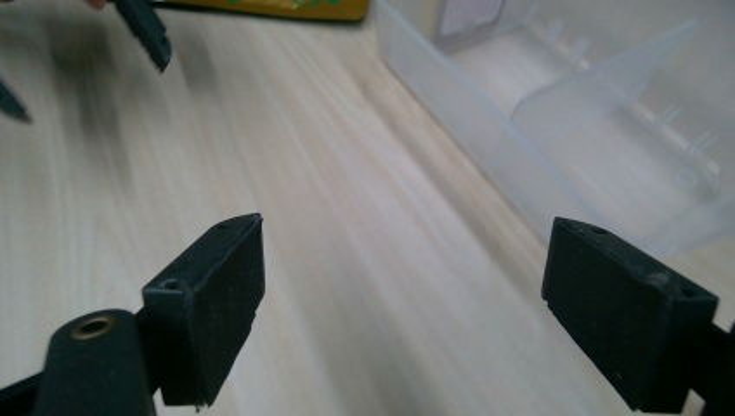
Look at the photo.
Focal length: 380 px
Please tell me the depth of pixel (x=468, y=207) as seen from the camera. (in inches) Depth: 8.4 inches.
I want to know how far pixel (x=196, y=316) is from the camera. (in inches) Pixel (x=196, y=316) sits about 2.5 inches away.
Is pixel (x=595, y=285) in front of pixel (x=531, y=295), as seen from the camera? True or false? True
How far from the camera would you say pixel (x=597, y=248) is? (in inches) Around 3.0 inches.
